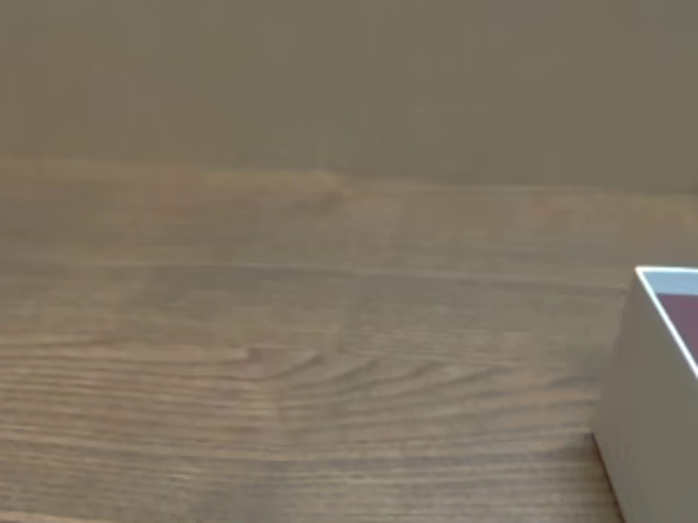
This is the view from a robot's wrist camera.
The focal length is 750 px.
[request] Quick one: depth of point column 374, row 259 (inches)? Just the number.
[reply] 19.2
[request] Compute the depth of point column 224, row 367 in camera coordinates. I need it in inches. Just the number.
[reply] 15.3
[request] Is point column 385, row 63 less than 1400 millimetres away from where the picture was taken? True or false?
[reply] True
